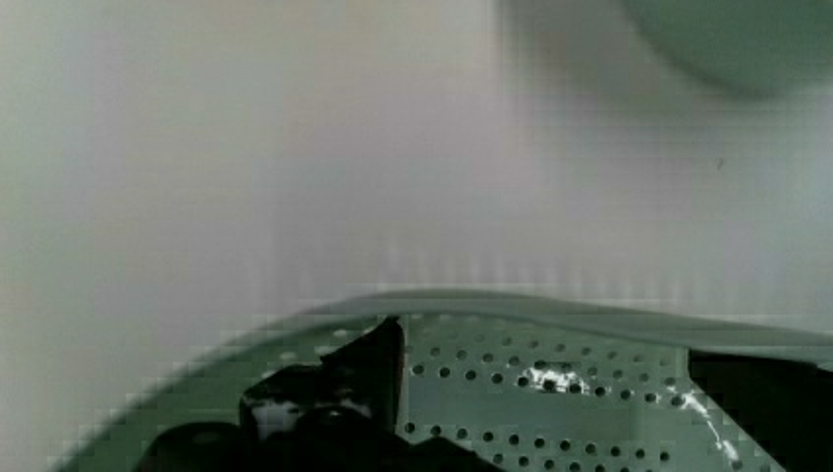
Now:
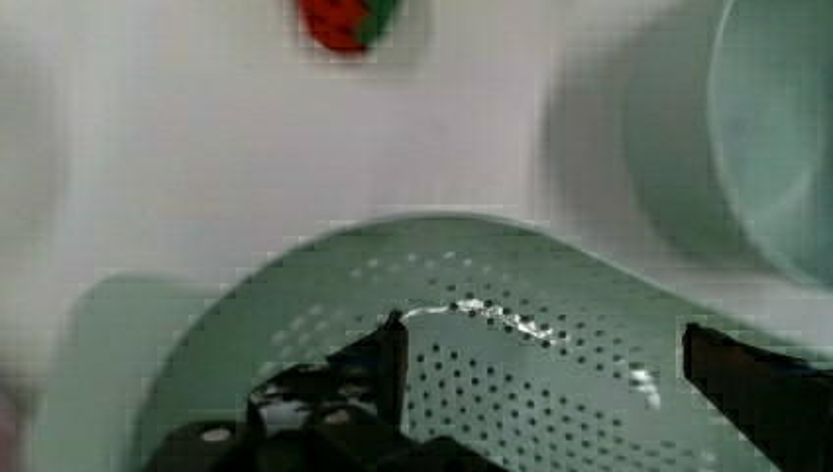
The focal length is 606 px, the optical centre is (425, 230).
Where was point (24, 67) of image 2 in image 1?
out of view
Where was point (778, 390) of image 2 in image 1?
on the gripper
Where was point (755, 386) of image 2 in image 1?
on the gripper
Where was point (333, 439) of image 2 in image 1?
on the gripper
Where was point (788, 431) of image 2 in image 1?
on the gripper
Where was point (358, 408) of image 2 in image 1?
on the gripper
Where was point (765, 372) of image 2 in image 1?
on the gripper
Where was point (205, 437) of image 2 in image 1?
on the gripper
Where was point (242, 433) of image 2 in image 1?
on the gripper
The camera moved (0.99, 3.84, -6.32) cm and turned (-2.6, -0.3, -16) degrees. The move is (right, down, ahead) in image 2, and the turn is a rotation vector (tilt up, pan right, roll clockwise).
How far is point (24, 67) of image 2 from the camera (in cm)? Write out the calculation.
Match in image 1: out of view, so can't triangulate
Estimated depth ~ 27.1 cm
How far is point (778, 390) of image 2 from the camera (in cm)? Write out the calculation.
Match in image 1: it moves with the camera, so can't triangulate
Estimated depth ~ 13.0 cm
